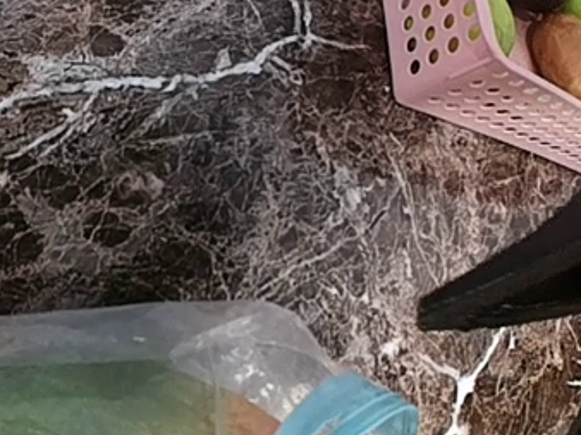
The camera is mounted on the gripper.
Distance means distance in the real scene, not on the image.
[INFO] line length the point at <226, 16> to the point at <406, 257>: 0.159 m
[INFO] the point at <377, 360> range from camera: 0.294 m
[INFO] the point at <561, 229> or the point at <287, 183> nearer camera: the point at <561, 229>
